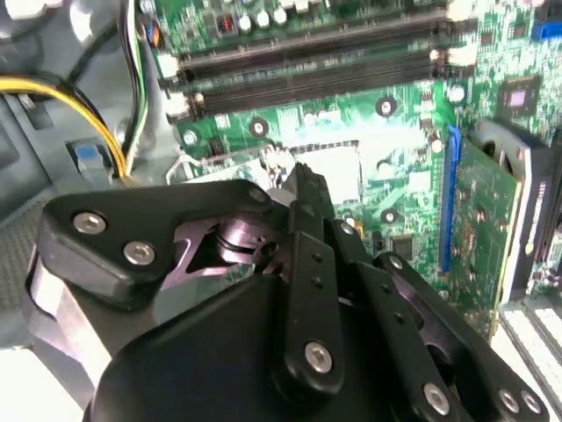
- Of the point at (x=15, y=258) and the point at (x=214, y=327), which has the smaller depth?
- The point at (x=214, y=327)
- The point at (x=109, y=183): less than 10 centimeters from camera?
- No
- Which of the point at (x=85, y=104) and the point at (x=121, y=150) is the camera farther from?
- The point at (x=121, y=150)
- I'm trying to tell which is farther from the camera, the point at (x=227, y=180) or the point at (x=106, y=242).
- The point at (x=227, y=180)
